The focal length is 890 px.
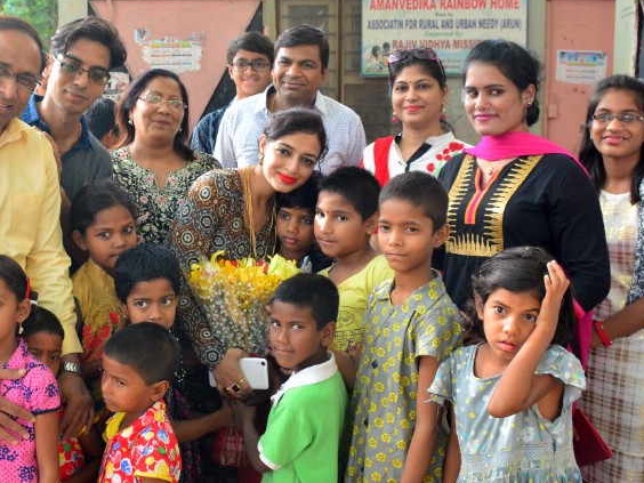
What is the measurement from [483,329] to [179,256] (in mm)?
982

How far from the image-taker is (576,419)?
8.87ft

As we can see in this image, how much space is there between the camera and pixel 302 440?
8.10ft

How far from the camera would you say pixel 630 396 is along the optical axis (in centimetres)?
314

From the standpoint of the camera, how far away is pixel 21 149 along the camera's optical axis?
8.41 ft

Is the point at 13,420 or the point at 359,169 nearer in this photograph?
the point at 13,420

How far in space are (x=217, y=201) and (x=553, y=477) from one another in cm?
128

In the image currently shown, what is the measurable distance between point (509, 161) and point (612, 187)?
0.73 metres

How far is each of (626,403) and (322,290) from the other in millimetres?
1288

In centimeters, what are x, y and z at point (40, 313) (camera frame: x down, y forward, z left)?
(21, 252, 82)

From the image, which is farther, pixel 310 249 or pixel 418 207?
pixel 310 249

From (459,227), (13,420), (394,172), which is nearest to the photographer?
(13,420)

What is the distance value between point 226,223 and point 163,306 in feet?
1.39

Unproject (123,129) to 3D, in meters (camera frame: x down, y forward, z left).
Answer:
(-0.52, 4.00, 0.91)

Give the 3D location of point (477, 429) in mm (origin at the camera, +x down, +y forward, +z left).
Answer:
(505, 2455, -413)

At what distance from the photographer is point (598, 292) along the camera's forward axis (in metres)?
2.64

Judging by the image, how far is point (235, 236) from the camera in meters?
2.91

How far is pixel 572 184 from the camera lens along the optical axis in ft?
8.67

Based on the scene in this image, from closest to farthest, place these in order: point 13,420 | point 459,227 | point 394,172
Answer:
point 13,420 → point 459,227 → point 394,172

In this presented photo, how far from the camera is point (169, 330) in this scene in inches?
106

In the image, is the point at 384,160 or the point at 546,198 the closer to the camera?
the point at 546,198

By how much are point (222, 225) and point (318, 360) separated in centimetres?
61

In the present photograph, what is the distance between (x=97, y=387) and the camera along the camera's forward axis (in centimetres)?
278
